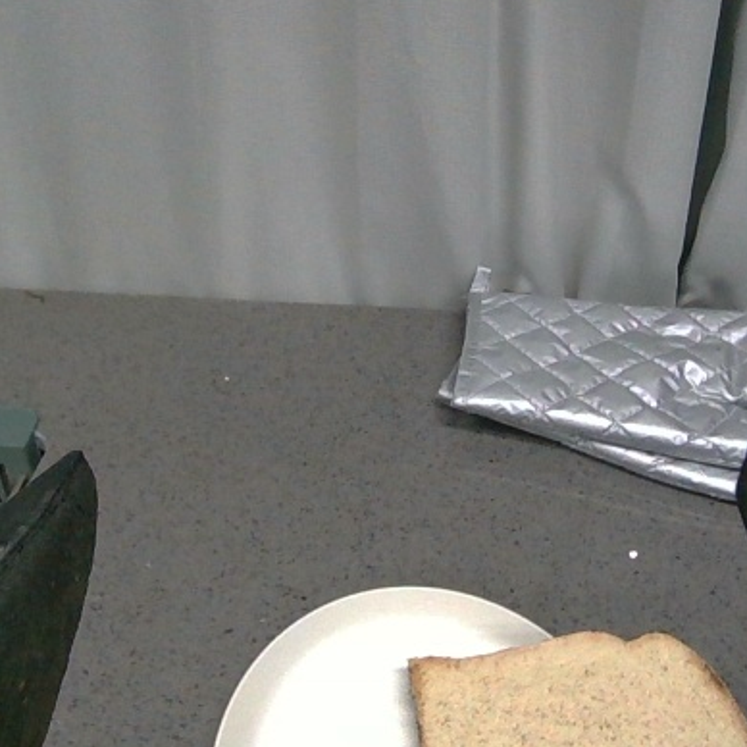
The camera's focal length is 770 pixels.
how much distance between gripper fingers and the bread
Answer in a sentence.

The gap from the gripper tips to the bread is around 295 mm.

